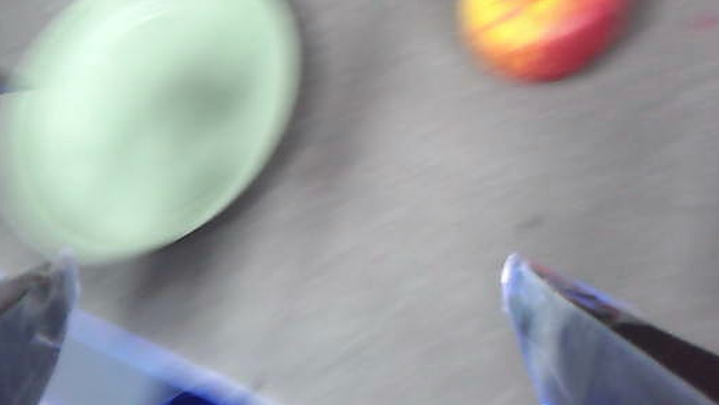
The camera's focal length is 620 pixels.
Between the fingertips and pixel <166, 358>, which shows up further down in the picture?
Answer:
pixel <166, 358>
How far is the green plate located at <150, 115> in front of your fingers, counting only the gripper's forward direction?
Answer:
28.0 cm
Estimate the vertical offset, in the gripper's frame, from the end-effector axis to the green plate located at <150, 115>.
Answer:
5.5 cm down
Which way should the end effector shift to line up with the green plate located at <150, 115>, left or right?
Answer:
left
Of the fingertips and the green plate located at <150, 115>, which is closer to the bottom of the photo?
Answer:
the fingertips
